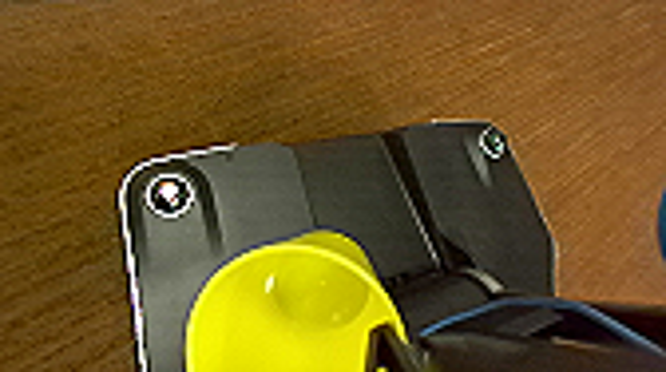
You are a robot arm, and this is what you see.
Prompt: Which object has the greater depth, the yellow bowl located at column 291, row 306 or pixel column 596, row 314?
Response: Pixel column 596, row 314.

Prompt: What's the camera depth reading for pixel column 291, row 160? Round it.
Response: 51 centimeters.

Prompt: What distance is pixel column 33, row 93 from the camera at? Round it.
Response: 68 centimeters.

